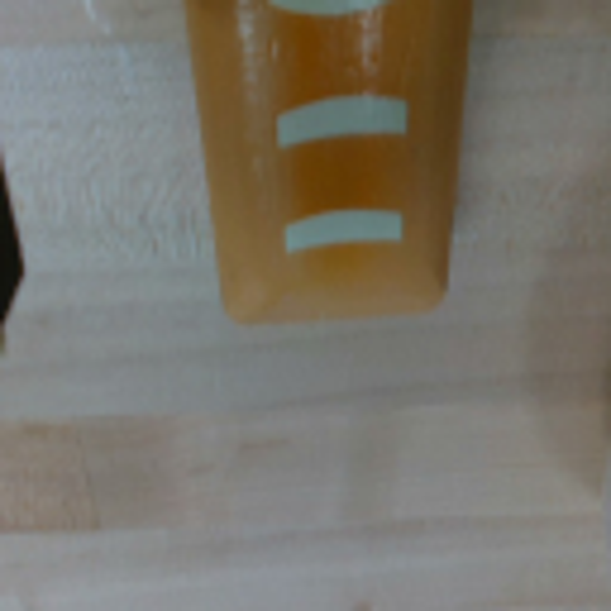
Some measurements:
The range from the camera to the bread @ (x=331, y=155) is 9 cm.
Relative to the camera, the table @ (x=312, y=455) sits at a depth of 16 cm.
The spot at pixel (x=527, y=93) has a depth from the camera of 12 cm.
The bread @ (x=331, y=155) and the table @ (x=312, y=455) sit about 8 cm from each other.
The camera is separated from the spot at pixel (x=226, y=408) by 15 cm.
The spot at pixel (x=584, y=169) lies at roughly 12 cm from the camera.
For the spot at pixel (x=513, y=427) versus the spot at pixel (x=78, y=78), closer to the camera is the spot at pixel (x=78, y=78).
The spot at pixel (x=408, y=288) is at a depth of 11 cm.
